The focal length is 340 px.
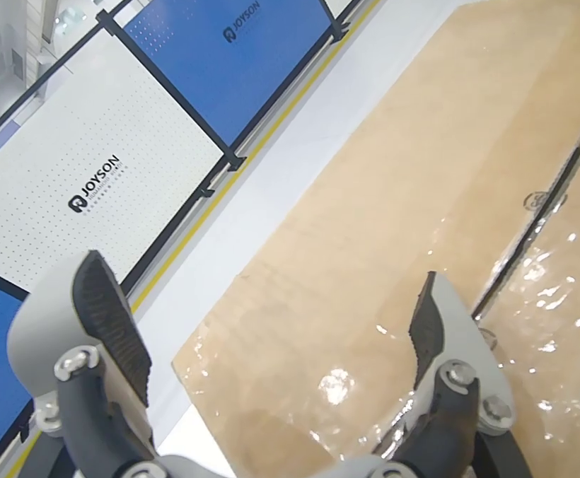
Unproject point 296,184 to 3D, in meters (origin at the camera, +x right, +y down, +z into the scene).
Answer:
(0.032, -0.276, 1.764)

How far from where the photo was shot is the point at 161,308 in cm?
178.2

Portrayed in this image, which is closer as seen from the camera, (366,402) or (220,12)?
(366,402)

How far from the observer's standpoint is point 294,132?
7.127ft

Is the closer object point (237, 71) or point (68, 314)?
point (68, 314)

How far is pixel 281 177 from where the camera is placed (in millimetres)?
1914

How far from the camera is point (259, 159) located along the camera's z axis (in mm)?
2235

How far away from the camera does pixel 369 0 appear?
9.451ft

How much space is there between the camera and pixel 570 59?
37.3cm

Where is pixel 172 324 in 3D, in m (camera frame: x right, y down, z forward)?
(-0.578, 0.422, 1.621)

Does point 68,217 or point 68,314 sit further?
point 68,217

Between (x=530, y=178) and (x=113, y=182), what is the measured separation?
6.716 ft

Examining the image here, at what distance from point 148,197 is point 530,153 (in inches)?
80.76

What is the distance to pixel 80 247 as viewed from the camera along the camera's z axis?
1.845m

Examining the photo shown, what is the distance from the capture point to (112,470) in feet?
0.280

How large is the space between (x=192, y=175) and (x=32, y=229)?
967 mm

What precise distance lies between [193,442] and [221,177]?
2196 mm

